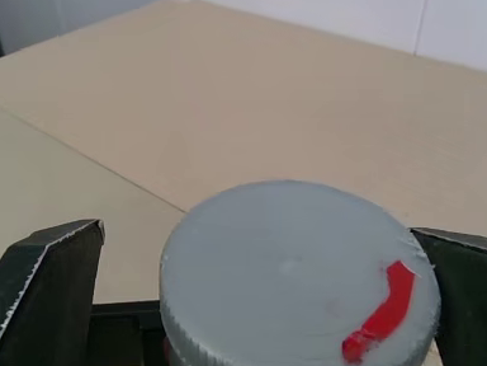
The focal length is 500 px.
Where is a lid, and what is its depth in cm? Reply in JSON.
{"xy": [292, 306], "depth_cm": 7.4}
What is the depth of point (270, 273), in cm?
7.9
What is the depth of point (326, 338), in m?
0.070
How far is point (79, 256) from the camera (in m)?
0.086
